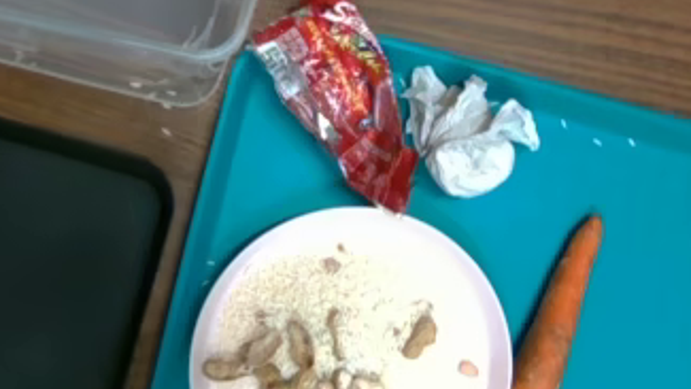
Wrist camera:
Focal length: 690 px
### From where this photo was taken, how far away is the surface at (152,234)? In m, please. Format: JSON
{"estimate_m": 0.393}

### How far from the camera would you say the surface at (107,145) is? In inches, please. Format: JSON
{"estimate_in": 15.5}

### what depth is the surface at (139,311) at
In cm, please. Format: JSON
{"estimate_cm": 38.8}

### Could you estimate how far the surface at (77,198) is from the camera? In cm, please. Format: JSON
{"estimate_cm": 38.7}

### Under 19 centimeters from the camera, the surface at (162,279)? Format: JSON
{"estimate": false}

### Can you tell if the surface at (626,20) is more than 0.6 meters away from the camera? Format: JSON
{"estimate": false}

